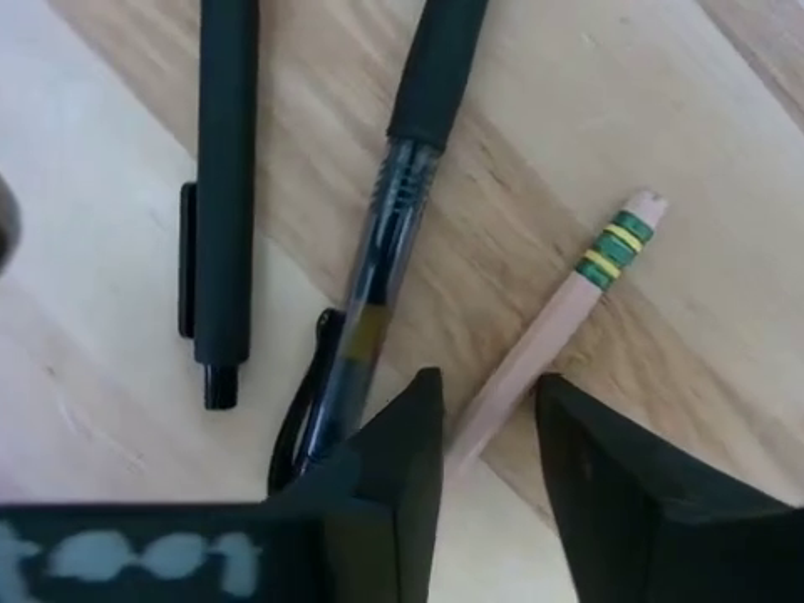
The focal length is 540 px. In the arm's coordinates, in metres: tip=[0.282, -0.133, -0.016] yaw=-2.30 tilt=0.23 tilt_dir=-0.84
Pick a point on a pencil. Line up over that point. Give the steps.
Pencil: pixel (558, 327)
Spot straight below the gripper: (496, 401)
Offset right in the picture ≈ 0.010 m
Offset up in the picture ≈ 0.017 m
Picture right, in the arm's axes = (cos(yaw), sin(yaw)) = (cos(-2.30), sin(-2.30)) = (-0.666, -0.746)
Picture up, in the arm's axes = (-sin(yaw), cos(yaw)) = (0.746, -0.666)
Move = offset right · picture right + offset up · picture up = 0.010 · (-0.666, -0.746) + 0.017 · (0.746, -0.666) = (0.006, -0.019) m
New position = tip + move = (0.282, -0.133) + (0.006, -0.019) = (0.288, -0.152) m
Distance to move = √(0.006² + (-0.019)²) = 0.01992 m
Lined up already (within 0.02 m)? 0.01992 < 0.02, so yes
